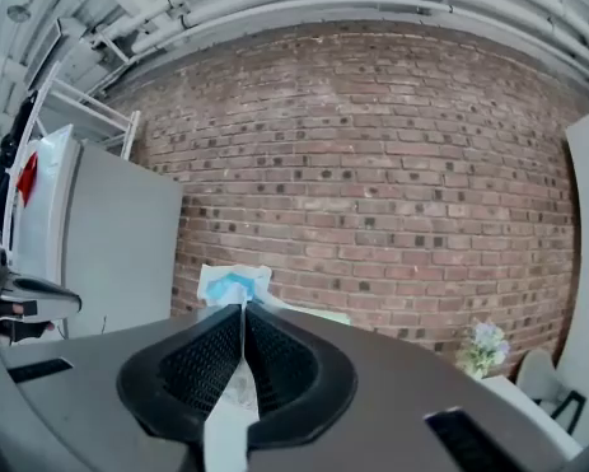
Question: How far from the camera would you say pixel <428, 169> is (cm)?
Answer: In this image, the depth of pixel <428, 169> is roughly 68.5 cm.

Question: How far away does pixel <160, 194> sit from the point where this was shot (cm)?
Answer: The camera is separated from pixel <160, 194> by 60.9 cm.

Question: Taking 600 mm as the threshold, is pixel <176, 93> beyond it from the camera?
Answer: Yes

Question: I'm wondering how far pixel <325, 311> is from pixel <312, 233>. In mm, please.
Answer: A straight line from pixel <312, 233> to pixel <325, 311> would be 285 mm long.

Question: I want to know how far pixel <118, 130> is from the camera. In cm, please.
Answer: Pixel <118, 130> has a depth from the camera of 72.9 cm.

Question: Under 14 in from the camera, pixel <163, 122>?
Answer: No

